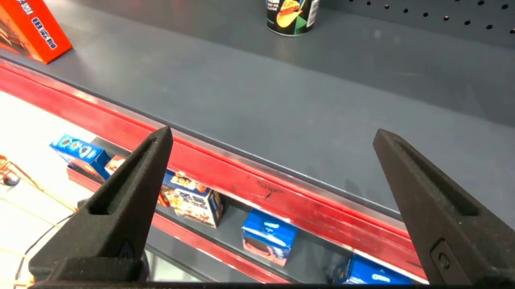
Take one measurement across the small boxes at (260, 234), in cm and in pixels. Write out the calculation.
True span ≈ 8.8 cm
Edges: (243, 226), (292, 248)
Span in the image = √((292 - 243)² + (248 - 226)²) = 54 px
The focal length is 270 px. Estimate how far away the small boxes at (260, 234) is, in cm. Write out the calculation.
Distance from the camera = focal length · true span / span in the image = 270 · 8.8 / 54 = 44.0 cm
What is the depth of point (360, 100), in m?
0.315
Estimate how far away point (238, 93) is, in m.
0.318
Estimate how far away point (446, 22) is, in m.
0.373
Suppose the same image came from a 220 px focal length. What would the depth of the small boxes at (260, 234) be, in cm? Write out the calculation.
Distance from the camera = focal length · true span / span in the image = 220 · 8.8 / 54 = 35.9 cm
